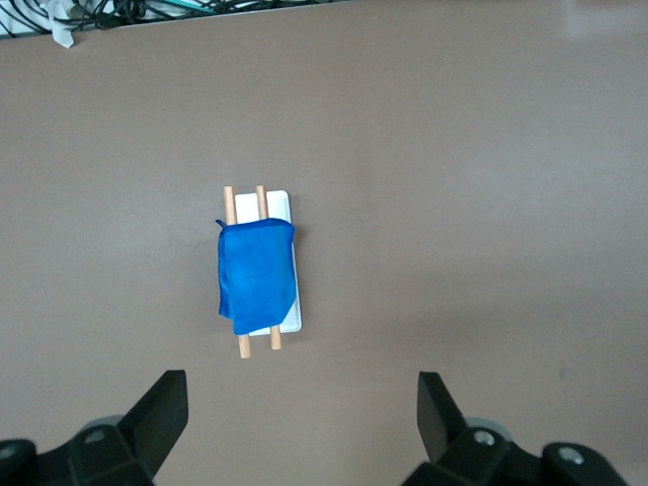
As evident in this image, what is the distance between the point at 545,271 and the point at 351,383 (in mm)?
389

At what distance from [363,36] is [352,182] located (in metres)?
0.252

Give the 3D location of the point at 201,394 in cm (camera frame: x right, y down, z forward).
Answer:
(-21.8, 25.6, 68.1)

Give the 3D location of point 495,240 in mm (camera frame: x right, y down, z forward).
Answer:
(292, -12, 678)

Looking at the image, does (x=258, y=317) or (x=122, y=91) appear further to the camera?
(x=122, y=91)

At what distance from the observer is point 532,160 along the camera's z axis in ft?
2.218

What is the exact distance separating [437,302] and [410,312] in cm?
5.1

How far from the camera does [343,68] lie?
0.671 metres

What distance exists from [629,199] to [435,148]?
0.351 metres

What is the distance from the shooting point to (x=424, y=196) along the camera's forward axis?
2.218ft

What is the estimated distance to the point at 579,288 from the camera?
0.680 m

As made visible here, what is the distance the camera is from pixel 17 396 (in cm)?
67.8

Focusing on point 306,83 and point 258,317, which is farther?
point 306,83

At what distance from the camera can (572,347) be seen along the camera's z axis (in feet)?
2.238

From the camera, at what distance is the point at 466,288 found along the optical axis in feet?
2.229

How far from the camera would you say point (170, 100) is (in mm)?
671

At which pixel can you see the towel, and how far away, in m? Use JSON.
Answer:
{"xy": [255, 275], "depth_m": 0.549}
